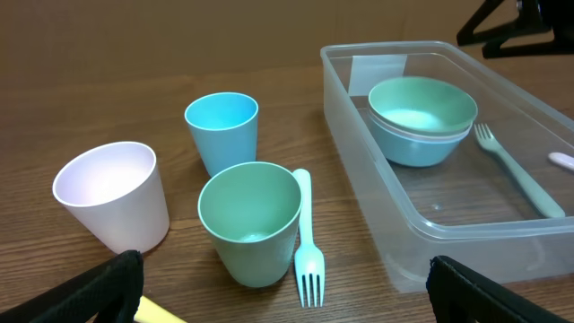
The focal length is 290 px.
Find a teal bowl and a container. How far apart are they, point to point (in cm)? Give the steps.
Teal bowl: at (421, 104), depth ≈ 39.5 cm
Container: at (449, 209), depth ≈ 30.6 cm
Offset across the image ≈ 12.9 cm
Depth offset = 39.5 - 30.6 = 8.9 cm
Total distance = √(offset across the image² + depth offset²) = √(12.9² + 8.9²) = 15.7 cm
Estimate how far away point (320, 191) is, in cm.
32.8
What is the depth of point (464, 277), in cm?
7.7
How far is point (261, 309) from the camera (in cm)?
23.0
